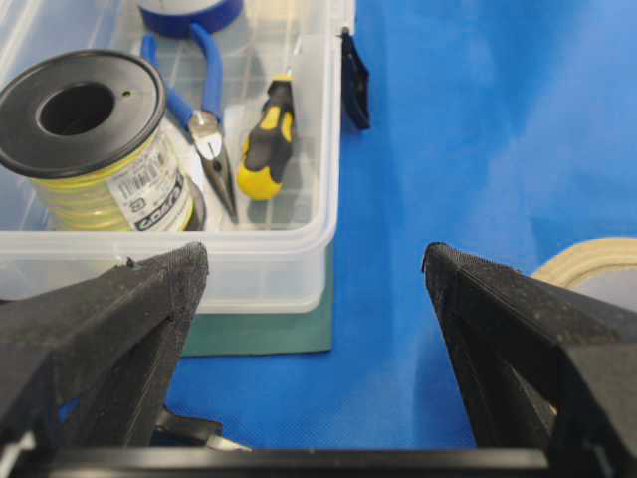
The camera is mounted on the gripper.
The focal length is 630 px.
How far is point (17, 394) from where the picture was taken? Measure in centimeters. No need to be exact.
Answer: 9 centimeters
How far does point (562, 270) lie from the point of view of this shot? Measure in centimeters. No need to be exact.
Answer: 27 centimeters
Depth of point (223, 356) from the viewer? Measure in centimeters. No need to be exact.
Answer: 32 centimeters
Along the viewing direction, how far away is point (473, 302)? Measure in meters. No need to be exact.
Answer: 0.13 meters
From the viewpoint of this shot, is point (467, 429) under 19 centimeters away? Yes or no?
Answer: no
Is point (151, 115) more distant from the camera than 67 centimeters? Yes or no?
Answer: no
